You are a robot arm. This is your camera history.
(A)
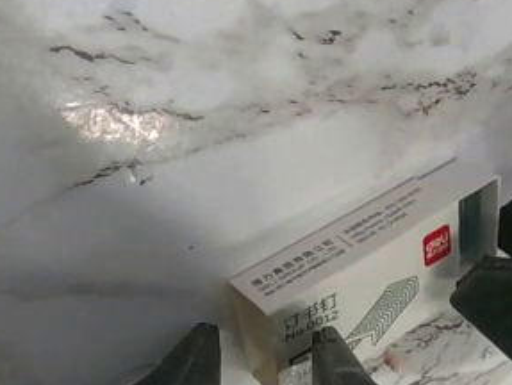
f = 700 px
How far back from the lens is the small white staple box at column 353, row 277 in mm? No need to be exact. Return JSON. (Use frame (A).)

{"value_mm": 146}

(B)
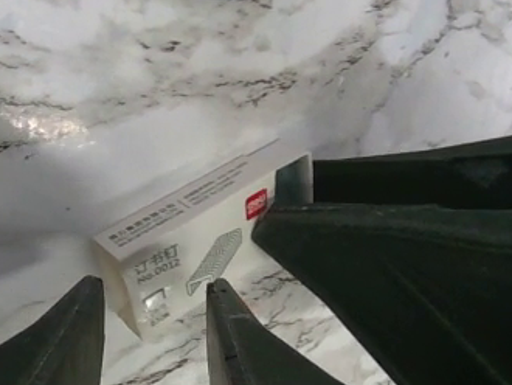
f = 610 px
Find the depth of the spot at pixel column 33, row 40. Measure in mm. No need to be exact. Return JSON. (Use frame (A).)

{"value_mm": 106}

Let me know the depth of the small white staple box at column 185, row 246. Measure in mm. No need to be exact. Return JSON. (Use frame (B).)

{"value_mm": 164}

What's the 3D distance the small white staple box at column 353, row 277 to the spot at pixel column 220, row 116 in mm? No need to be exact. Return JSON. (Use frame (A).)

{"value_mm": 44}

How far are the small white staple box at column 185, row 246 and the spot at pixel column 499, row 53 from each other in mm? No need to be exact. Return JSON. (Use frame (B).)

{"value_mm": 175}

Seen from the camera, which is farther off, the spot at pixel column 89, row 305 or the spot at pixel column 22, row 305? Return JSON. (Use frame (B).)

{"value": "spot at pixel column 22, row 305"}

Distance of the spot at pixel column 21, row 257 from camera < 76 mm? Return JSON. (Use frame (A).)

{"value": false}

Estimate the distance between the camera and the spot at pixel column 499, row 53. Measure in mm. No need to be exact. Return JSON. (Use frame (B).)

{"value_mm": 269}

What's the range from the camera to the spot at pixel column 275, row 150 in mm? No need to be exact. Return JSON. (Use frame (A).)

{"value_mm": 141}

